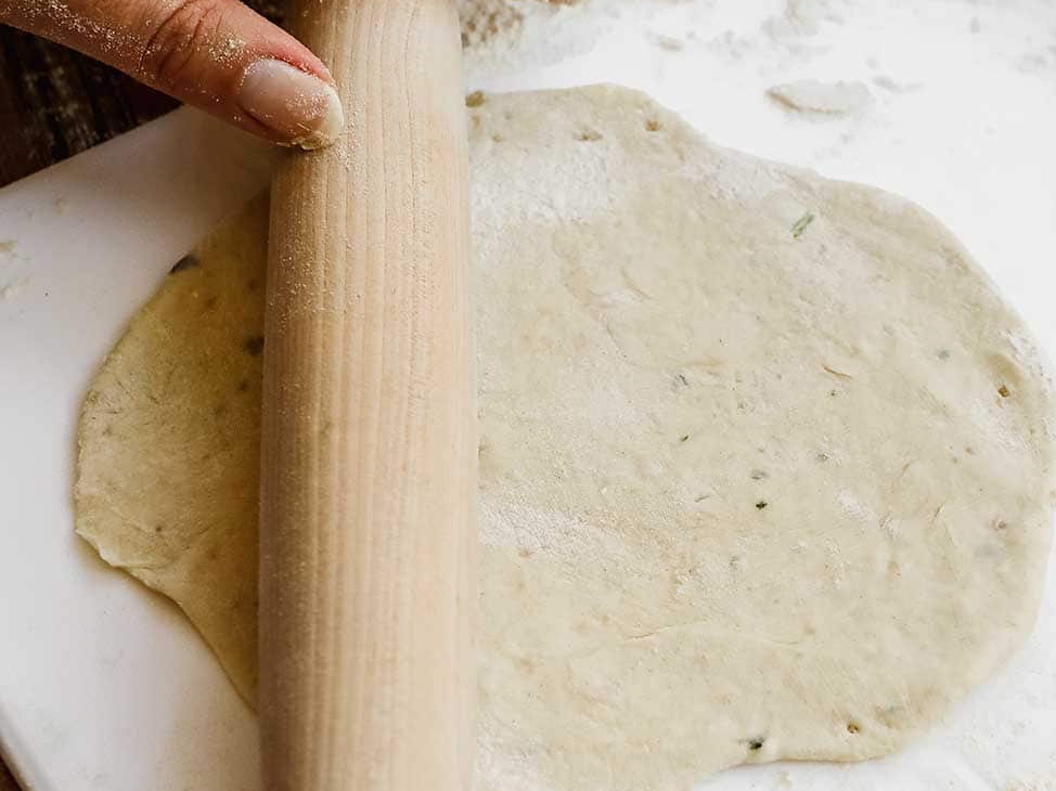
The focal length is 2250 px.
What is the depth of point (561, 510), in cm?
38.8
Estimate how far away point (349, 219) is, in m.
0.369
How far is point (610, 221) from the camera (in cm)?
41.2
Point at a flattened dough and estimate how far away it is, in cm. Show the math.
Location: (654, 461)
Opposite edges: (85, 414), (1052, 492)
Size in the image = sqrt((1052 - 85)**2 + (492 - 414)**2) = 970 px
Real size ~ 17.0 cm
Depth = focal length * real size / size in the image = 2250 * 17.0 / 970 = 39.4 cm
